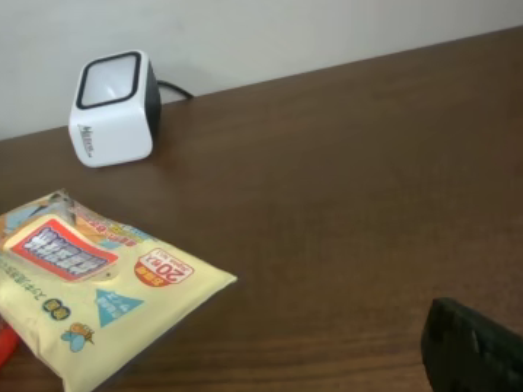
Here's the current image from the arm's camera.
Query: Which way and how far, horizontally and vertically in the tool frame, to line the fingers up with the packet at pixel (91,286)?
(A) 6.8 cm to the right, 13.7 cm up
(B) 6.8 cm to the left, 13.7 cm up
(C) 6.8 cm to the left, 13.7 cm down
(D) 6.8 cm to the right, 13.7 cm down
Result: C
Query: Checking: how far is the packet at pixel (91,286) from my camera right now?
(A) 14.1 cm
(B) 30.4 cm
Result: B
